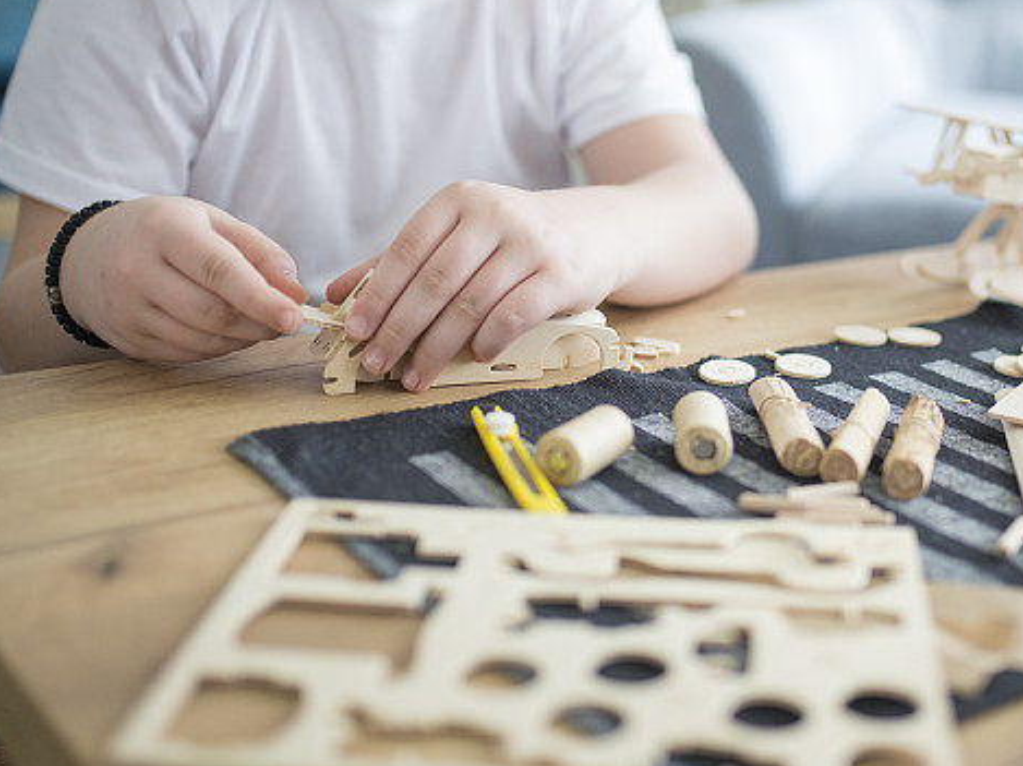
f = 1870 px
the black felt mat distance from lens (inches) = 25.4
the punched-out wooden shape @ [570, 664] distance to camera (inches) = 20.9
